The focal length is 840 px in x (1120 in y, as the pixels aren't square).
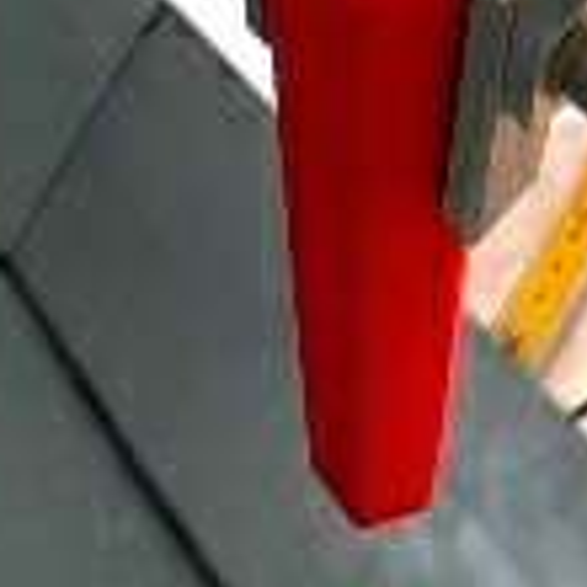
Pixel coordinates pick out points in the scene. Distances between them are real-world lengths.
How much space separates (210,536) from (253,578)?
29 millimetres

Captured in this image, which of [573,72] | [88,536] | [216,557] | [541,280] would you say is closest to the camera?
[573,72]

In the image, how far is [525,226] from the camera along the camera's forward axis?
1.959 ft

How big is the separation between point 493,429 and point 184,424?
0.582 feet

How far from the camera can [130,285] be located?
532 millimetres

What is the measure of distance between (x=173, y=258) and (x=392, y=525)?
7.60 inches

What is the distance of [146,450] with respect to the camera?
473 millimetres

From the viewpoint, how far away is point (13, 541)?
0.381m

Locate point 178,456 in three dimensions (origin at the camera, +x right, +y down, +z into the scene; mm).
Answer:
(-63, 68, 472)

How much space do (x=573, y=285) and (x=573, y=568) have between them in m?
0.163

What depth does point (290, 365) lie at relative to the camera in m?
0.502

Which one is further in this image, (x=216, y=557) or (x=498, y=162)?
(x=216, y=557)

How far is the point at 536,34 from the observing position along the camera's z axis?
0.106 meters

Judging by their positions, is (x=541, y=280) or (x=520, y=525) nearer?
(x=520, y=525)

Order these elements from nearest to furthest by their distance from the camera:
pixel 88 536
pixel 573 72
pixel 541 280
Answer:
pixel 573 72 < pixel 88 536 < pixel 541 280

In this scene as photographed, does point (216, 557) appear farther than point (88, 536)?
Yes

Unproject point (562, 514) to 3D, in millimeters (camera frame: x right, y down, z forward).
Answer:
(148, 91, 454)

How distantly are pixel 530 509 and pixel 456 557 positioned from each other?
4.9 cm

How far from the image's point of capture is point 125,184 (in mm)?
574

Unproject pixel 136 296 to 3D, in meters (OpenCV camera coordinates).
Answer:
(-0.098, 0.001, 0.528)

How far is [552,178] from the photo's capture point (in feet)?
1.936

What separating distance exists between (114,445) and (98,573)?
9.2 cm

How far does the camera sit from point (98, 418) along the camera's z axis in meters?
0.496
